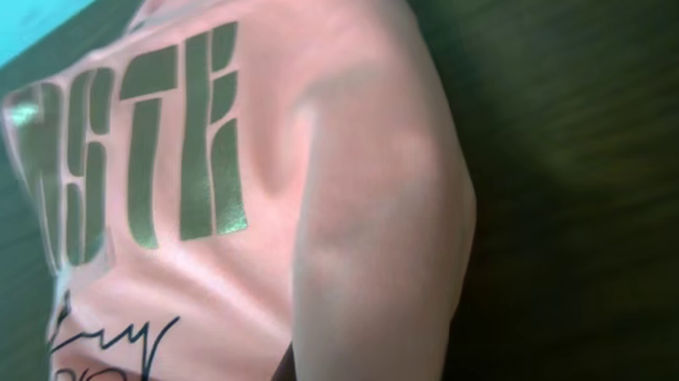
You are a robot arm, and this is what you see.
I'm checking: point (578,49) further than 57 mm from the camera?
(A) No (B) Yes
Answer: B
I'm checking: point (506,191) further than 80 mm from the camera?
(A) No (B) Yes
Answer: B
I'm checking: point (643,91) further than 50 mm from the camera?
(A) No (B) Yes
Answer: B
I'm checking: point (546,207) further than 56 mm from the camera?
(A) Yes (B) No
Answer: A
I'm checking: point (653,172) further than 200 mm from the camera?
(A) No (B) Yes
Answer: A
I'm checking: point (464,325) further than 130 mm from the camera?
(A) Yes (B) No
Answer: B
